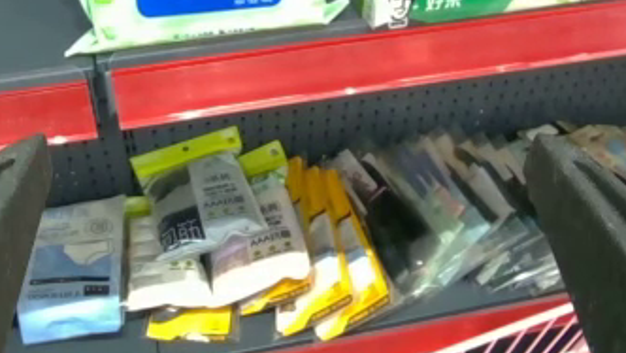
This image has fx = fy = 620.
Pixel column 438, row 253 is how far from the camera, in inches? 31 inches.
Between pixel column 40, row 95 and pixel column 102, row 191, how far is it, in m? 0.48 meters.
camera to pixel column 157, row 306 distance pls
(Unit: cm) 74 centimeters.
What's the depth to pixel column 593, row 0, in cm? 49 centimeters.
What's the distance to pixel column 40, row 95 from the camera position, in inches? 15 inches.
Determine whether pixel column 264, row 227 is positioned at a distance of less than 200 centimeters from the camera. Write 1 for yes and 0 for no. 1
